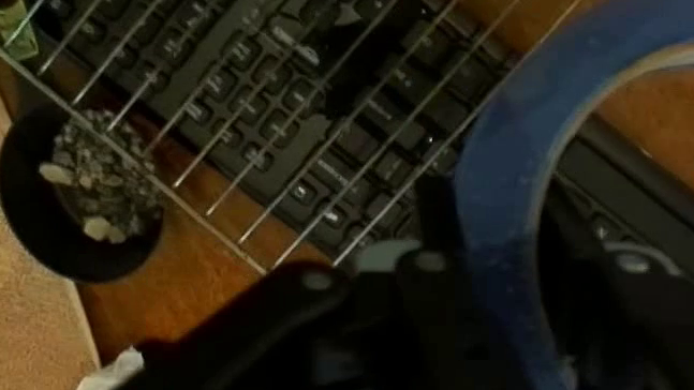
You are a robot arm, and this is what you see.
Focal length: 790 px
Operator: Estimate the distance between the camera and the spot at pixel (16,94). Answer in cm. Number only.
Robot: 40.3
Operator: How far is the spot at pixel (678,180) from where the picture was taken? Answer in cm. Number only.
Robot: 38.1
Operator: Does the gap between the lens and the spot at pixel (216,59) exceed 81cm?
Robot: No
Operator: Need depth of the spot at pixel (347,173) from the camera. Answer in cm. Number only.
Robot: 38.7
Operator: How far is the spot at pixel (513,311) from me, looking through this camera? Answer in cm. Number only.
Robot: 14.7
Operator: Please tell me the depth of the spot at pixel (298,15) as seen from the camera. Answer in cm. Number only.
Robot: 37.2
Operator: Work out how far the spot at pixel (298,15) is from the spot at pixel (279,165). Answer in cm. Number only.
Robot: 7.5
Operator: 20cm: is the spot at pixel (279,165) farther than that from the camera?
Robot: Yes
